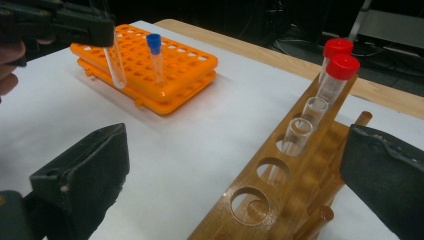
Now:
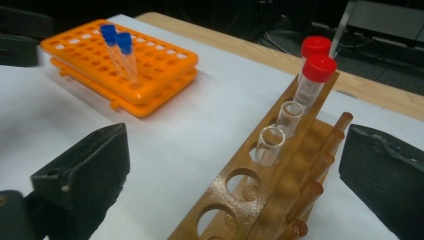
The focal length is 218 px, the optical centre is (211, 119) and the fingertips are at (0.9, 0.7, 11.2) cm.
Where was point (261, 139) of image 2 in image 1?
[290, 129]
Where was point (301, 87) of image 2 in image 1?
[324, 85]
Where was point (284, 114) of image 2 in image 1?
[310, 108]
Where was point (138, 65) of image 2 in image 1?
[163, 65]
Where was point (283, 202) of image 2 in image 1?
[303, 196]
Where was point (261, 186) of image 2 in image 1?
[289, 173]
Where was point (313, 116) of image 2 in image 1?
[334, 114]
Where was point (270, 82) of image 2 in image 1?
[286, 85]
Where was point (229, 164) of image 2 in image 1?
[257, 153]
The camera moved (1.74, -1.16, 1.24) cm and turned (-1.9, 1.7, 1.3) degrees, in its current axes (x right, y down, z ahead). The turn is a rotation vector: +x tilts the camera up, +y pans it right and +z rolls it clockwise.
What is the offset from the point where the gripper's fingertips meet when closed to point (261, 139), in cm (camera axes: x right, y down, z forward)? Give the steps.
Same point in image 1: (290, 129)
Lens distortion: small
Corrected for the turn = (290, 129) rotated by (1.9, -1.7, -1.3) degrees = (283, 120)
Shift in x = 283 - 261 = 22 px
Pixels from centre = 283 - 211 = 72 px
Depth = (focal length × move right - pixels from centre × move ahead) / shift = (218 × 1.74 - 72 × 1.24) / 22 = (379.32 - 89.28) / 22 = 290.04 / 22 = 13.2 cm
Right of the camera = (x - centre x) × depth / focal length = (261 - 211) × 13.2 / 218 = 3.0 cm
Down from the camera = (y - centre y) × depth / focal length = (139 - 119) × 13.2 / 218 = 1.2 cm
Offset = (right, down, depth) - fingertips = (3.0, 1.2, 13.2) - (0.9, 0.7, 11.2) = (2.1, 0.5, 2.0) cm
Between the fingers? no
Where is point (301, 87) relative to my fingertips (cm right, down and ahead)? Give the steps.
Same point in image 1: (324, 85)
Lens distortion: small
Corrected for the turn = (324, 85) rotated by (1.9, -1.7, -1.3) degrees = (316, 76)
Shift in x = 316 - 301 = 15 px
Pixels from centre = 316 - 211 = 105 px
Depth = (focal length × move right - pixels from centre × move ahead) / shift = (218 × 1.74 - 105 × 1.24) / 15 = (379.32 - 130.2) / 15 = 249.12 / 15 = 16.6 cm
Right of the camera = (x - centre x) × depth / focal length = (301 - 211) × 16.6 / 218 = 6.9 cm
Down from the camera = (y - centre y) × depth / focal length = (87 - 119) × 16.6 / 218 = -2.4 cm
Offset = (right, down, depth) - fingertips = (6.9, -2.4, 16.6) - (0.9, 0.7, 11.2) = (6.0, -3.1, 5.4) cm
Between the fingers? no
